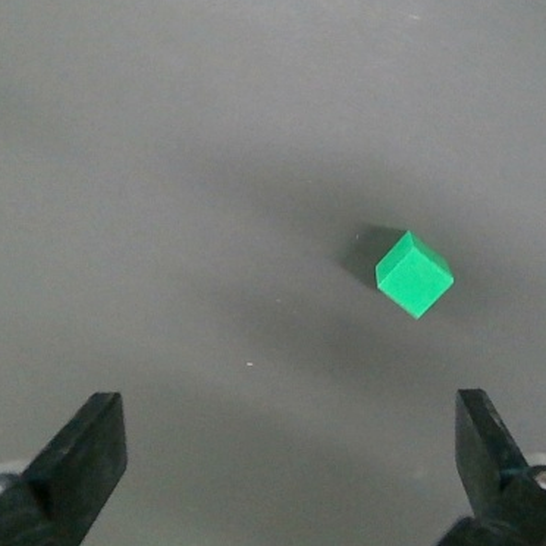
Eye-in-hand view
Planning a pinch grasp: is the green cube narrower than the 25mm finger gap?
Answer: Nope
